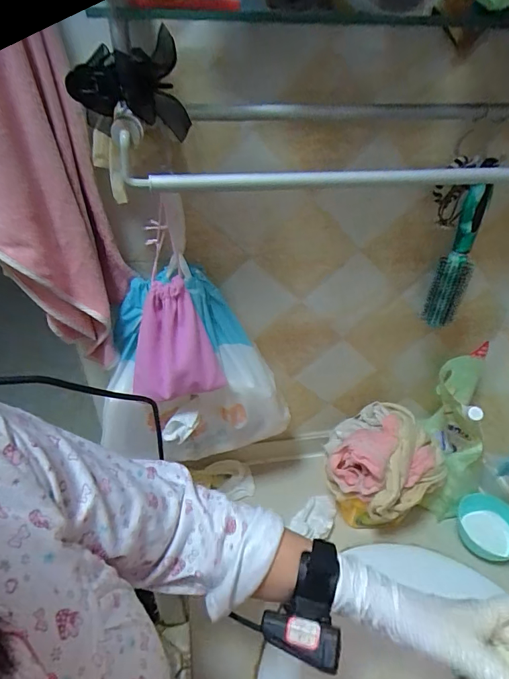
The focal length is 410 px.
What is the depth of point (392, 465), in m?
0.57
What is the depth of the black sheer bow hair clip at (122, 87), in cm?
33.9
